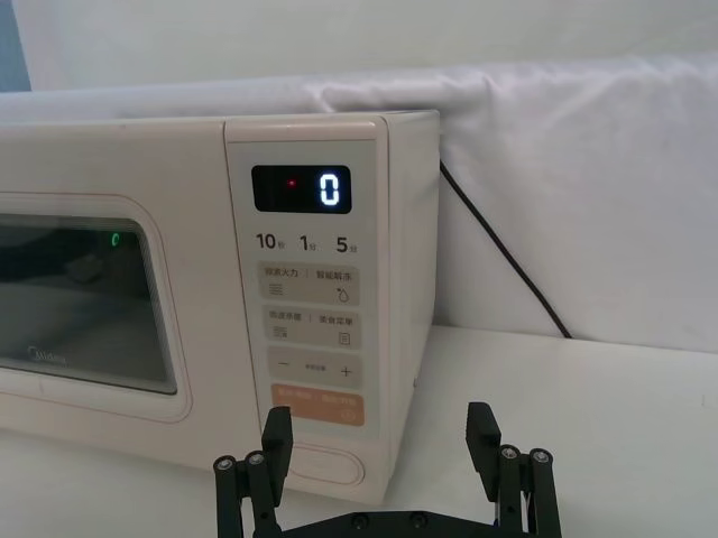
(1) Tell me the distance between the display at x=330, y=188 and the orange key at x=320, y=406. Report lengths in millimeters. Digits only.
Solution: 132
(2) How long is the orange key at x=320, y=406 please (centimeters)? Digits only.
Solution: 5.8
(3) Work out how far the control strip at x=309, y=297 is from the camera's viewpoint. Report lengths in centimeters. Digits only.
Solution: 24.3
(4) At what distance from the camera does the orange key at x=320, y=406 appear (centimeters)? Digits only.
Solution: 26.7
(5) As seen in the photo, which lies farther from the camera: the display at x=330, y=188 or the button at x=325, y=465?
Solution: button
